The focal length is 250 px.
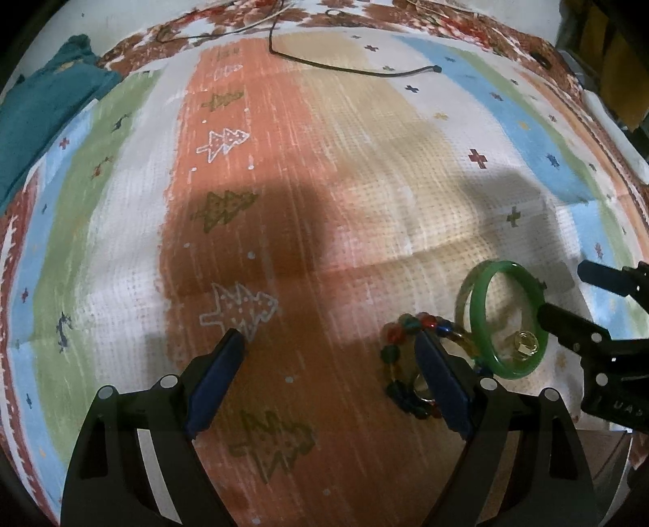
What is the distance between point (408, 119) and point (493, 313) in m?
0.165

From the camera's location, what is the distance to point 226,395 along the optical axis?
0.331 ft

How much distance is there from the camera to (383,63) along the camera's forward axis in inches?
8.70

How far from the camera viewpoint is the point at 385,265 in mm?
130

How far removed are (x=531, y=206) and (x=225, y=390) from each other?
0.236m

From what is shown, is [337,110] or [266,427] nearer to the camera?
[266,427]

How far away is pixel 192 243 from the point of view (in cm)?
12.5

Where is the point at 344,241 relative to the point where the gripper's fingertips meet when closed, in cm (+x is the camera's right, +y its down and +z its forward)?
(0.9, -4.9, 0.2)

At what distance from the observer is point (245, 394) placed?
0.102m

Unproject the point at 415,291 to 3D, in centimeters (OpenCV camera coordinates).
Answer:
(4.6, 1.3, 12.6)

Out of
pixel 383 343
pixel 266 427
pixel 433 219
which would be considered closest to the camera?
pixel 266 427

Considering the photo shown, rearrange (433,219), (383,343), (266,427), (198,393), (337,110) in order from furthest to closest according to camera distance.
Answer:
(337,110) > (433,219) > (383,343) > (266,427) > (198,393)

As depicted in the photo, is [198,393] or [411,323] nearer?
[198,393]

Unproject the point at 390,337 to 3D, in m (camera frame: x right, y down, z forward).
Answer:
(0.030, 0.034, 0.117)

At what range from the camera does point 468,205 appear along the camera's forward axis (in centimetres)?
14.5

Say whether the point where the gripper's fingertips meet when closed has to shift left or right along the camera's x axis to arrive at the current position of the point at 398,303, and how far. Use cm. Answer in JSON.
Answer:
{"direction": "right", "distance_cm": 3.6}

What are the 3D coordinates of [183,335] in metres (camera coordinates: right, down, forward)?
(-0.074, 0.035, 0.108)

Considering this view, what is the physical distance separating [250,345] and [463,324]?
112 millimetres

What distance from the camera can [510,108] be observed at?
216 mm

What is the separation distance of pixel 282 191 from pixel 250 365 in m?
0.099

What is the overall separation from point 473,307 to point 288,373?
3.91 inches

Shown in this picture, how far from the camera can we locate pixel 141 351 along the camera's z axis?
0.101 meters

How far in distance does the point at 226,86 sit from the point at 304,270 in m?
0.218

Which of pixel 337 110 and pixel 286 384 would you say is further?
pixel 337 110

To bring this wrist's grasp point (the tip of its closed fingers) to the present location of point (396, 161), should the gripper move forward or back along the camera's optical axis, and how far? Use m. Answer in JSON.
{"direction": "forward", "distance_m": 0.025}

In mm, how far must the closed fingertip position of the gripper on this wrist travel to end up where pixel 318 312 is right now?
17

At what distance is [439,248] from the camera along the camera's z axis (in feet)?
0.442
